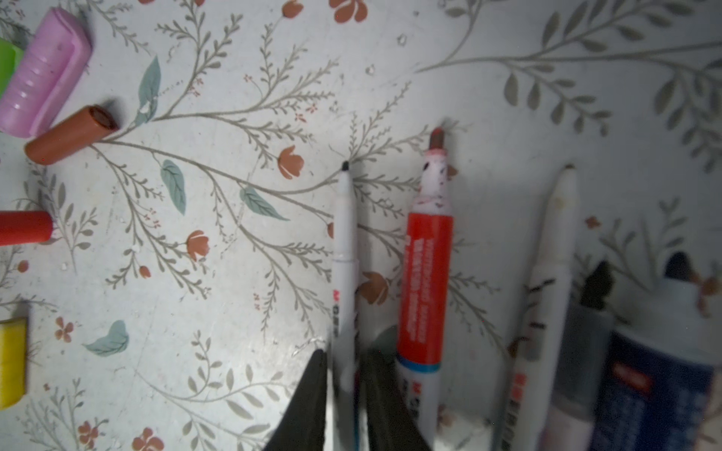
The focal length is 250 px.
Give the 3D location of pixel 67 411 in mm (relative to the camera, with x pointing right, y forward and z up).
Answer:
(-142, 127, -91)

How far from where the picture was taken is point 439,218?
3.03 inches

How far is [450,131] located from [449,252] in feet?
0.131

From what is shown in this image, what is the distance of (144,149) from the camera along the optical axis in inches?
4.45

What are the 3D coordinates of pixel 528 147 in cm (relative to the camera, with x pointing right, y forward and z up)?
(6.0, 8.4, 2.3)

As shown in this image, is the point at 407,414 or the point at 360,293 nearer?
the point at 407,414

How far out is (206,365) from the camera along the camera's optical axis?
111 mm

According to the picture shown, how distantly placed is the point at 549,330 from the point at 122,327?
0.570 ft

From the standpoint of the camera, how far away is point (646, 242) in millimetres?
79

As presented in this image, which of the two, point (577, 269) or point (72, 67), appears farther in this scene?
point (72, 67)

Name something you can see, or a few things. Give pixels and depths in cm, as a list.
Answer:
- red marker (428,274): 7.8 cm
- slim white pen (345,254): 9.1 cm

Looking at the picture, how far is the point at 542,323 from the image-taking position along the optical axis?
3.04 inches

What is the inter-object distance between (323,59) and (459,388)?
124mm

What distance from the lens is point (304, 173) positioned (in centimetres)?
9.9

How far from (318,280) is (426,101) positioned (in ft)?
0.243

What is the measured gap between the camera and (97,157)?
11.8 centimetres

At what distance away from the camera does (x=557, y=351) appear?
78 mm

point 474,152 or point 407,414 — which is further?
point 474,152
